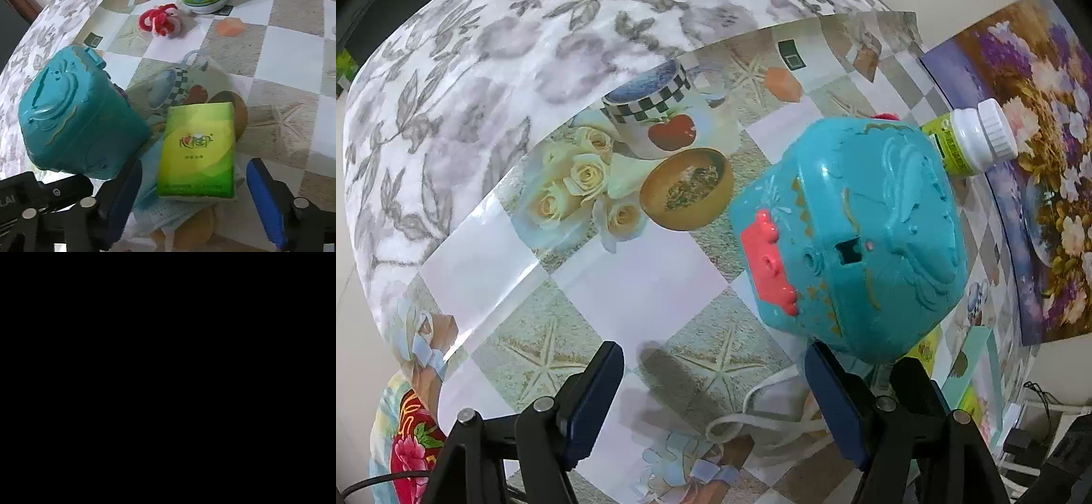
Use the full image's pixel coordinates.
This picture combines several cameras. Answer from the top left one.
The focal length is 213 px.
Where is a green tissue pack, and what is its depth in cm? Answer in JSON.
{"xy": [197, 151], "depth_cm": 12.7}
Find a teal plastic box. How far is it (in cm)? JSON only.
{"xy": [77, 116], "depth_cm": 11.1}
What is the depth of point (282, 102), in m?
0.168
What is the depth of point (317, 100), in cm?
16.0
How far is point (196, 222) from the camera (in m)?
0.133
